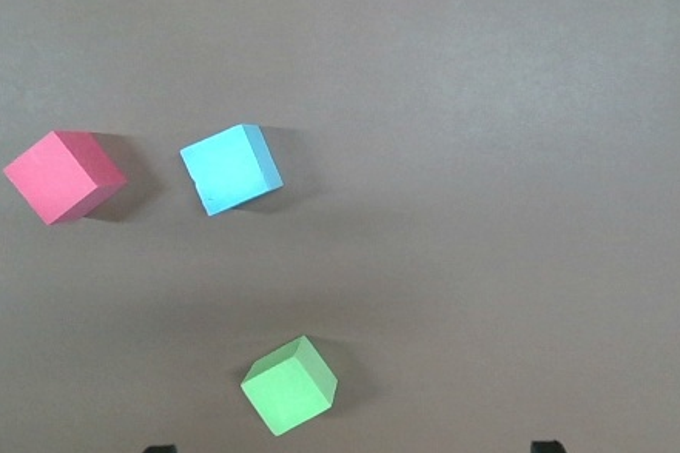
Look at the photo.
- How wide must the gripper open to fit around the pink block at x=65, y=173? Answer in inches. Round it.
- About 3 inches.
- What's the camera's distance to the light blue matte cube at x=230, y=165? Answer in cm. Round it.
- About 50 centimeters.
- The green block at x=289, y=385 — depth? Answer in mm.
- About 531 millimeters.
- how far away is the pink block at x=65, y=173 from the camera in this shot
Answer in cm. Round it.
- About 50 centimeters.
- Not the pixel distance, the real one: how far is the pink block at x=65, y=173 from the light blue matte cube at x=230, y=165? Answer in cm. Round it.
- About 14 centimeters.
